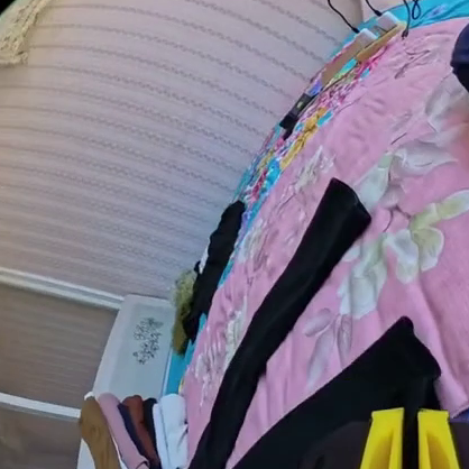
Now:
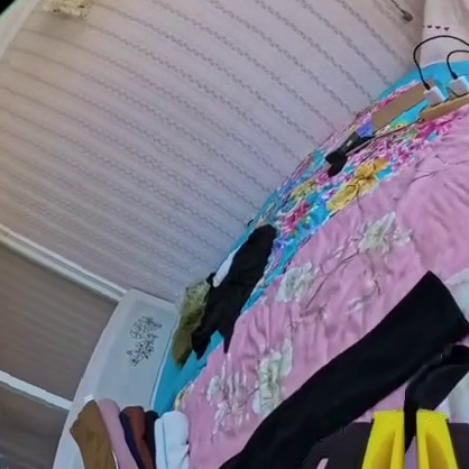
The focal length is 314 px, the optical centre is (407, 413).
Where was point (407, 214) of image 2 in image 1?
[332, 143]
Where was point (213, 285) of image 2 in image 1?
[199, 272]
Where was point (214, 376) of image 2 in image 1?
[200, 353]
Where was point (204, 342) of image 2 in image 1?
[195, 327]
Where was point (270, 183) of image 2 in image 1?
[241, 164]
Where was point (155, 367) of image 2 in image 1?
[162, 363]
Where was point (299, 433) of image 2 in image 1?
[242, 374]
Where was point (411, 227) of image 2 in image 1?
[334, 152]
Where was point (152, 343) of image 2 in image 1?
[156, 342]
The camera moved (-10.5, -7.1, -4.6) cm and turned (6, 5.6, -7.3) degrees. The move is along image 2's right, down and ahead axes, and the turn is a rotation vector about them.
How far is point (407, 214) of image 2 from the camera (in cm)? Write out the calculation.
Match in image 1: (332, 143)
Lens distortion: too large to triangulate
Depth ≈ 45.8 cm
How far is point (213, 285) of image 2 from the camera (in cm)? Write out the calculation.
Match in image 1: (199, 272)
Lens distortion: too large to triangulate
Depth ≈ 117.1 cm
